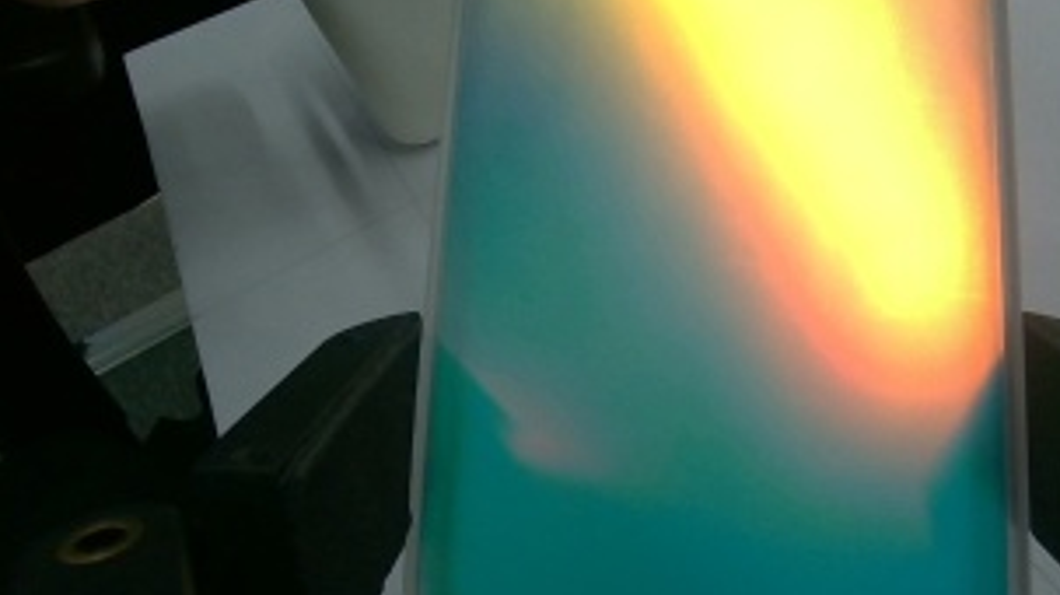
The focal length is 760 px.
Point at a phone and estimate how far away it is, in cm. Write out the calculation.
Location: (718, 491)
Edge pixels: (432, 301), (1016, 301)
Span in pixels = 1016 - 432 = 584 px
Actual span ≈ 6.3 cm
Depth = focal length × actual span / span in pixels = 760 × 6.3 / 584 = 8.2 cm
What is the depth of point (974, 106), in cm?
8.4
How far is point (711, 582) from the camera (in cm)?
7.7
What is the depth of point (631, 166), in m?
0.08
